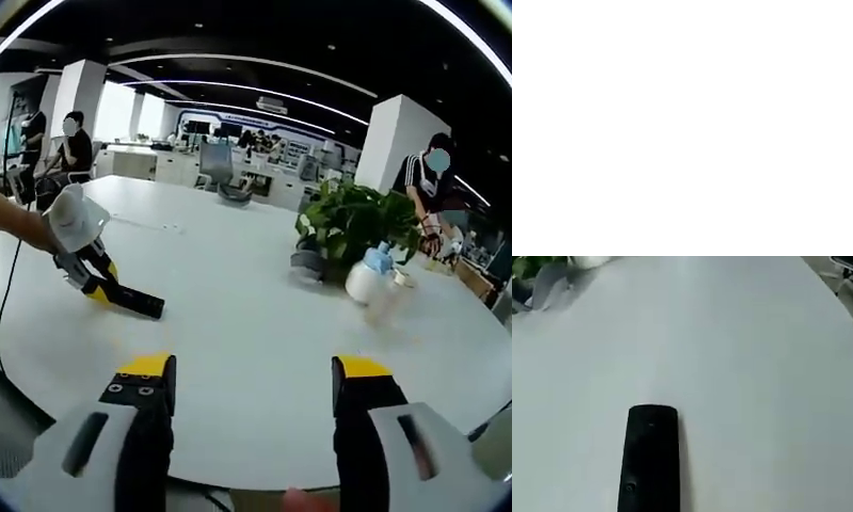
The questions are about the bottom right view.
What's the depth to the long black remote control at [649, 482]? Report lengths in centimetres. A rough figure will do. 12 cm
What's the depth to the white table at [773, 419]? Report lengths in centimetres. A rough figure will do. 16 cm
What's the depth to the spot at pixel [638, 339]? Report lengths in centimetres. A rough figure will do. 24 cm
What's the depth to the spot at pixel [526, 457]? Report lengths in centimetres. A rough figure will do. 17 cm
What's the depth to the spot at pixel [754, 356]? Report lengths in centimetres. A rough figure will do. 20 cm
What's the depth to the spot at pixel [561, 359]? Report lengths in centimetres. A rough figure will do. 25 cm
